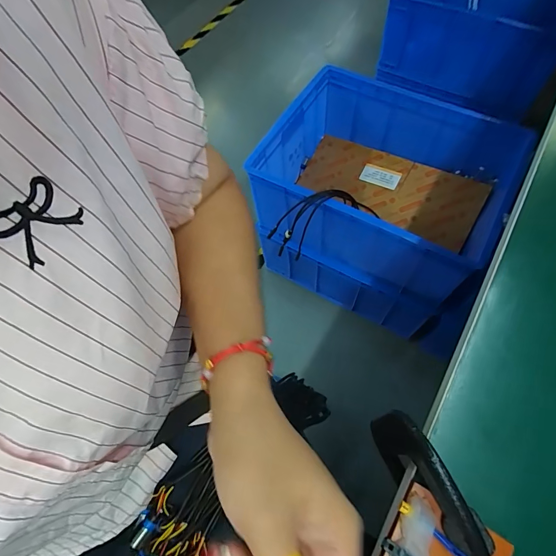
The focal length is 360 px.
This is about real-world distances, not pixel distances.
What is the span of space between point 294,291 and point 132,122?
956 mm

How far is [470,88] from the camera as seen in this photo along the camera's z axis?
1209 mm

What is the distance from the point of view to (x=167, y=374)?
317 mm

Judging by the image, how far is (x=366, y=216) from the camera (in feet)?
2.370

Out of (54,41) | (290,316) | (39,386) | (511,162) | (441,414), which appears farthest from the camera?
(290,316)

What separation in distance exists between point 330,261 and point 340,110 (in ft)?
1.463

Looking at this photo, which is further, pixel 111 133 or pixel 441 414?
pixel 441 414

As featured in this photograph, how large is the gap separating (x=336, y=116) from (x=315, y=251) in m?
0.425

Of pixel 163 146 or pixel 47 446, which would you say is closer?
pixel 47 446

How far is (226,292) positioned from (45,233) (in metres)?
0.148

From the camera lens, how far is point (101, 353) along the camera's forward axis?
197 millimetres

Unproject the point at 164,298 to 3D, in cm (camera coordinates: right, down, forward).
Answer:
(-8.0, 1.4, 25.2)

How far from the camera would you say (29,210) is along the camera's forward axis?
0.162 meters

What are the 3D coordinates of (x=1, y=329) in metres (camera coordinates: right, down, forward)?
(-0.127, 0.024, 0.165)

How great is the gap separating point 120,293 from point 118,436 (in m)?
0.101

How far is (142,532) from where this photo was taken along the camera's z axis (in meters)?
0.385

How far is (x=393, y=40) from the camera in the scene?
123.6cm

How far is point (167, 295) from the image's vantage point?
254 millimetres

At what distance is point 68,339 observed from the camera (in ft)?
0.599

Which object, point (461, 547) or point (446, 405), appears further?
point (446, 405)

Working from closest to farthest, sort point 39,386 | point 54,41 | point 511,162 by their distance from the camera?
point 54,41, point 39,386, point 511,162

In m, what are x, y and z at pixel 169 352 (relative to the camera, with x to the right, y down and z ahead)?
(-0.102, 0.070, 0.333)

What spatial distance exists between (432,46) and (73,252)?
1.388 m
